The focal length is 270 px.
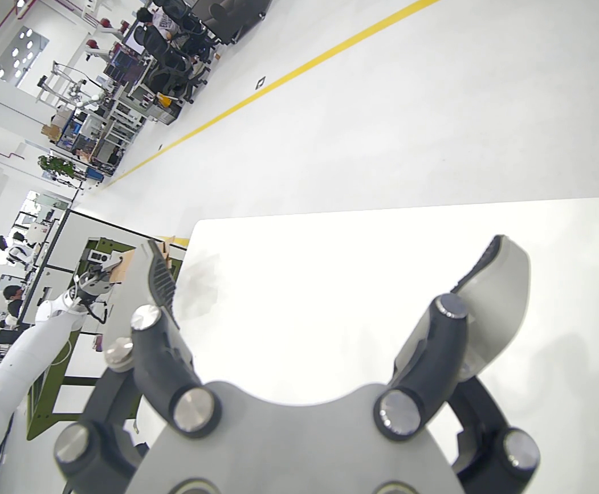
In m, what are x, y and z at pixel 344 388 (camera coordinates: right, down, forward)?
(0.060, 0.192, 0.382)

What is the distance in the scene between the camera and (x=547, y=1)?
2.732 feet

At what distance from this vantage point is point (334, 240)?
45.9 cm

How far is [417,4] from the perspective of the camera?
1326mm

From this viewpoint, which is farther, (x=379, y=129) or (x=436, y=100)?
(x=379, y=129)

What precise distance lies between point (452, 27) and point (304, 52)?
49.21 inches

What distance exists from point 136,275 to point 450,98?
1.33 m

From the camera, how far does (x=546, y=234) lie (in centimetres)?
25.8

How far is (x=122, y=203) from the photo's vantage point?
13.004 ft

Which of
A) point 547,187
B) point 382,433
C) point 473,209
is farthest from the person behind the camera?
point 547,187

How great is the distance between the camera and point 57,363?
0.95 meters

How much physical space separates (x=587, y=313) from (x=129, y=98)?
4938 millimetres

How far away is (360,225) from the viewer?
43.0 cm

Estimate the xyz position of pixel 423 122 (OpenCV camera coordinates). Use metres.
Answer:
(0.541, -0.549, 1.107)

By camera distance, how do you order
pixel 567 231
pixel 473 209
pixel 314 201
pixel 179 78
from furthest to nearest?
pixel 179 78
pixel 314 201
pixel 473 209
pixel 567 231

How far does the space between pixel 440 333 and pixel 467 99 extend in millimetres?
1280

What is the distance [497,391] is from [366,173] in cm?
110.7

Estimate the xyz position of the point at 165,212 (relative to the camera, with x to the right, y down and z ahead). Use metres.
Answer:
(-1.383, -0.362, 2.787)

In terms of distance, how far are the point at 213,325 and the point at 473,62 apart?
1.39 metres

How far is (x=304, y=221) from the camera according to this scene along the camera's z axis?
1.727ft

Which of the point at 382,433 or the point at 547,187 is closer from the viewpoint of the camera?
the point at 382,433

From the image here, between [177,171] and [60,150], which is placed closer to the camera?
[177,171]

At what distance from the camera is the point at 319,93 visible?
1707mm
